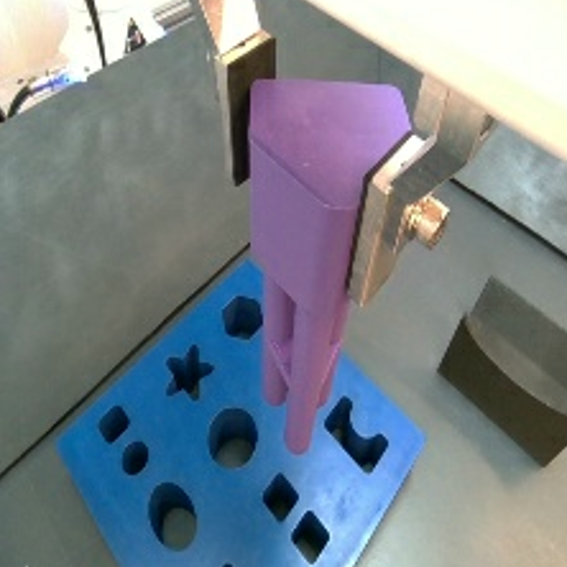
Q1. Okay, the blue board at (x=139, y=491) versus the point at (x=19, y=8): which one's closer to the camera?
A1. the blue board at (x=139, y=491)

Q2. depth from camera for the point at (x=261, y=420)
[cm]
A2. ~35.0 cm

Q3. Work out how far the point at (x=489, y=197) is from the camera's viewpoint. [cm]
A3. ~56.8 cm

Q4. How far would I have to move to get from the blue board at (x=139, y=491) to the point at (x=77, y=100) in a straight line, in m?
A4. ~0.284 m

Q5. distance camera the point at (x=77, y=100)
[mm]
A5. ~391 mm

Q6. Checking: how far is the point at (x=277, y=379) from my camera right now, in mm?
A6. ~237 mm

